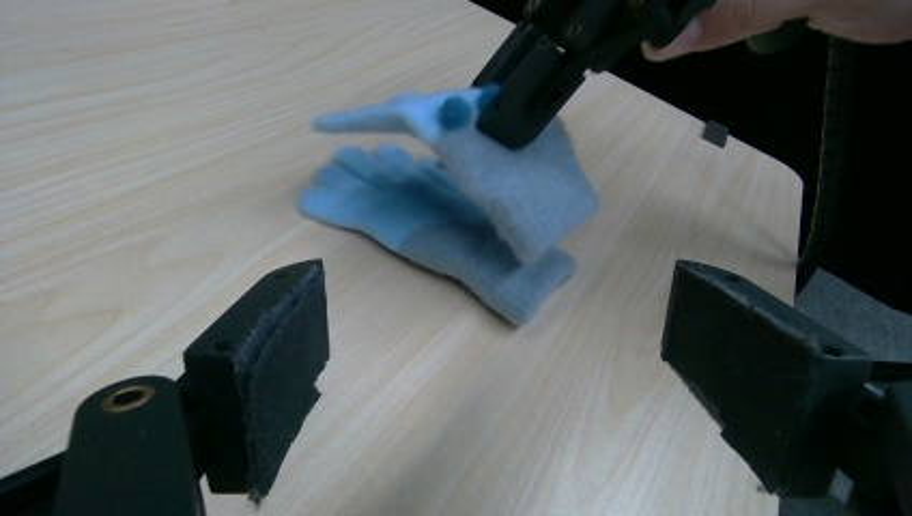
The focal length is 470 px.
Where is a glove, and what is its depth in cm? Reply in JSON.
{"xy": [381, 194], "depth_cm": 23.2}
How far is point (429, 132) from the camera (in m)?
0.172
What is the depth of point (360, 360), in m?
0.177
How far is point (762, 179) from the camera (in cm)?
38.4
